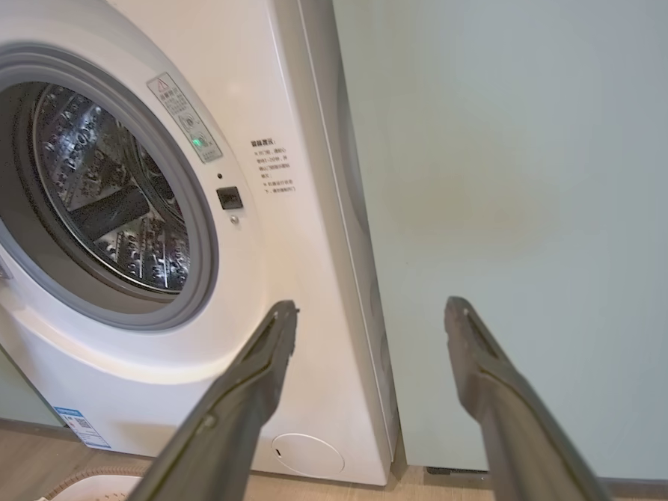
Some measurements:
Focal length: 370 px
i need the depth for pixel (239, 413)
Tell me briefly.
Along the camera's viewing axis, pixel (239, 413) is 7.1 centimeters out.

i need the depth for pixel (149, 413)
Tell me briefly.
Along the camera's viewing axis, pixel (149, 413) is 57.9 centimeters out.

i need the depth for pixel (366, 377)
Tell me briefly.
Along the camera's viewing axis, pixel (366, 377) is 41.8 centimeters out.

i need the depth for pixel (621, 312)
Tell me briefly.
Along the camera's viewing axis, pixel (621, 312) is 30.0 centimeters out.

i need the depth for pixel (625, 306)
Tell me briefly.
Along the camera's viewing axis, pixel (625, 306) is 29.6 centimeters out.

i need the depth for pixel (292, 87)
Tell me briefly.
Along the camera's viewing axis, pixel (292, 87) is 27.8 centimeters out.

